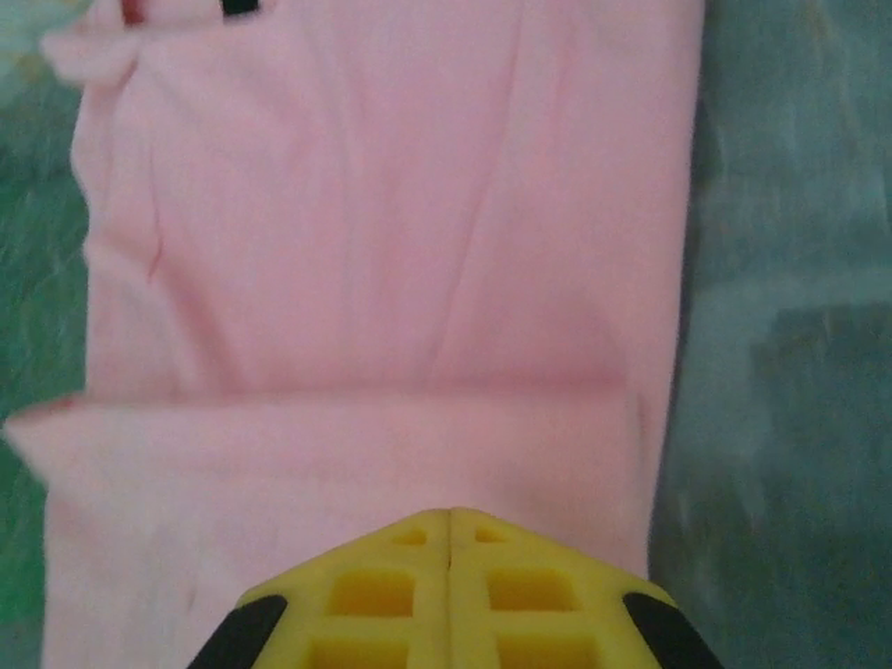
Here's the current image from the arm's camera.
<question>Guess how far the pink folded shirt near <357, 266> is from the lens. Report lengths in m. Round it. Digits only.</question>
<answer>0.15</answer>
